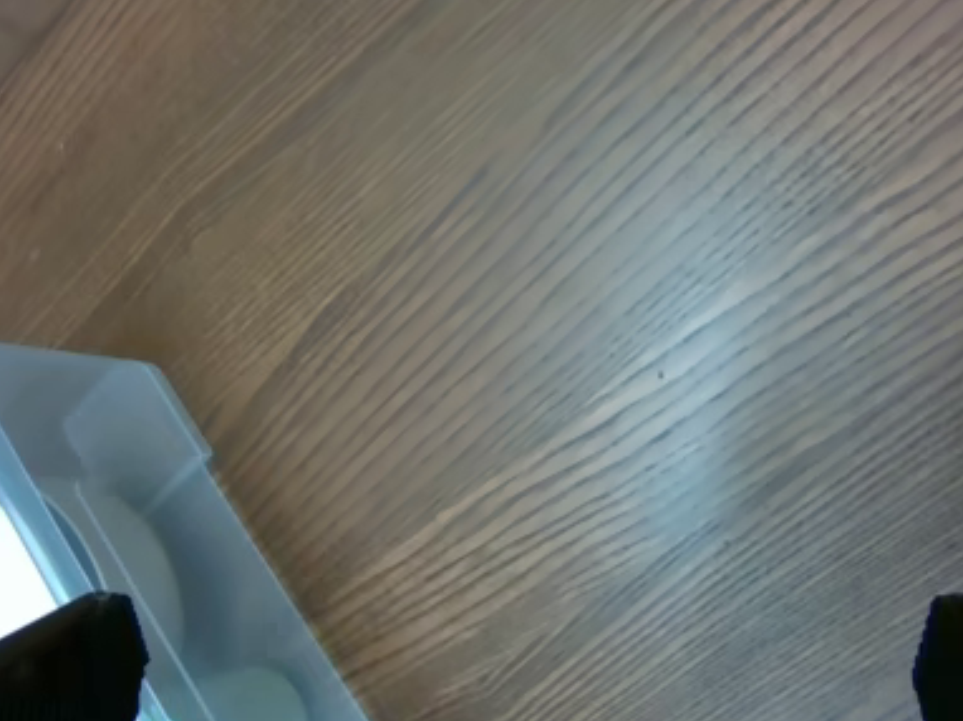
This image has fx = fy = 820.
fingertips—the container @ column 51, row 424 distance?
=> 34.8 cm
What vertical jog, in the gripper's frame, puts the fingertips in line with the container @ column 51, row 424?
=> 11.7 cm down
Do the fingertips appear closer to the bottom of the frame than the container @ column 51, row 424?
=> yes
